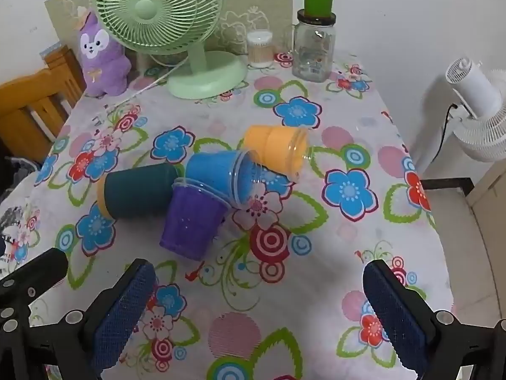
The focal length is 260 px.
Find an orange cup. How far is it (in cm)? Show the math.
Pixel: (282, 148)
Opposite edges: (266, 167), (286, 126)
Span in the image = sqrt((286 - 266)**2 + (167 - 126)**2) = 46 px
Actual span ~ 5.8 cm
Distance from the camera = focal length * actual span / span in the image = 260 * 5.8 / 46 = 32.8 cm
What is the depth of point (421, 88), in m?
0.643
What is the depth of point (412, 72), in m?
0.600
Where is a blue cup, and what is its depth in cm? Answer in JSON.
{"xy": [231, 173], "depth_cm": 29.0}
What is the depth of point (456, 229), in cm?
103.0
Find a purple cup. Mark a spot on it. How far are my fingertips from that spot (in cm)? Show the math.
Where the fingertips would meet: pixel (260, 260), depth ~ 12.9 cm
Purple cup: pixel (196, 211), depth ~ 27.3 cm
Forward = object depth - fingertip depth = 27.3 - 12.9 = 14.4 cm
Right of the fingertips ~ -6.8 cm
Down from the fingertips ~ -1.2 cm
Distance = sqrt(forward**2 + right**2 + down**2) = sqrt(14.4**2 + (-6.8)**2 + (-1.2)**2) = 16.0 cm
